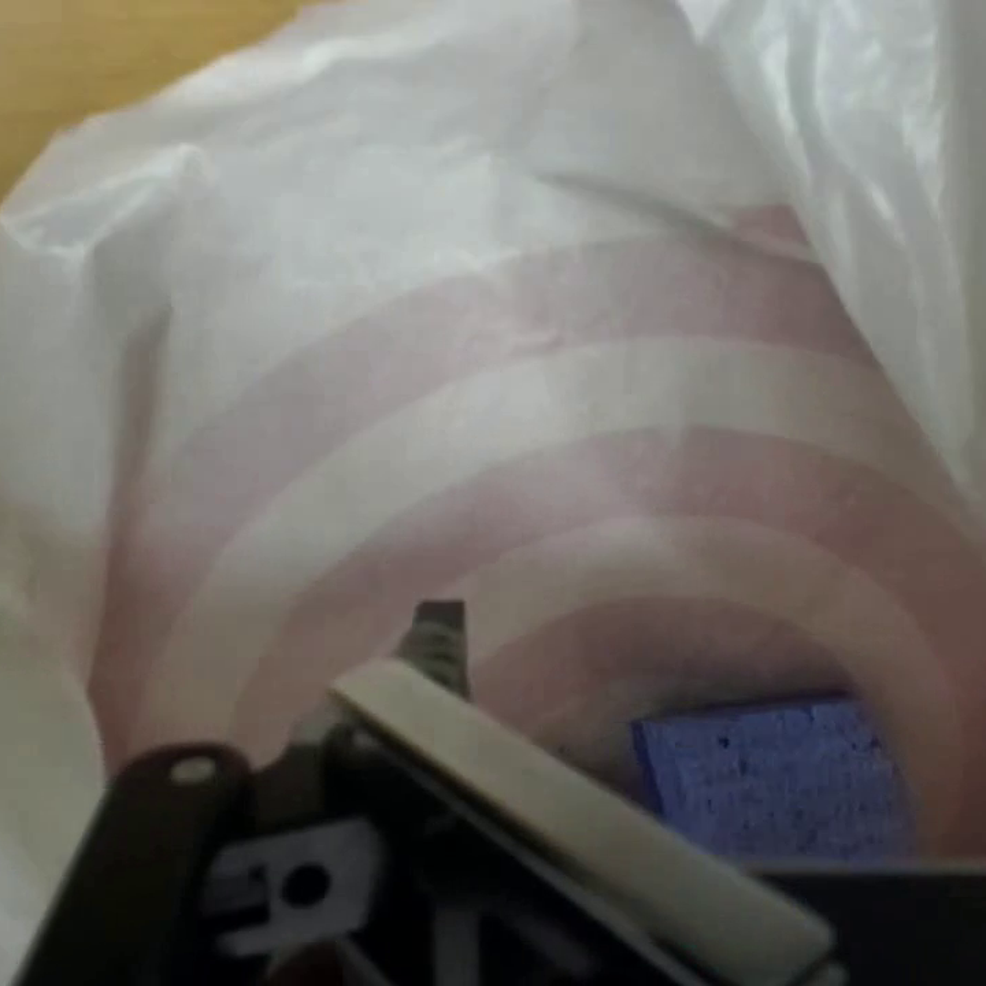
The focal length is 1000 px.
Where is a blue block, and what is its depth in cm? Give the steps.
Location: (775, 781)
Edge pixels: (647, 794), (897, 774)
Size in the image = sqrt((897 - 647)^2 + (794 - 774)^2) = 251 px
Real size ≈ 6.0 cm
Depth = focal length * real size / size in the image = 1000 * 6.0 / 251 = 23.9 cm
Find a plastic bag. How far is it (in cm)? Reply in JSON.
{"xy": [544, 138], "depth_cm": 20.0}
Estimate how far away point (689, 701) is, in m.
0.255
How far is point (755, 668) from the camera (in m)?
0.253
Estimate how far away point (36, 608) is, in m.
0.215
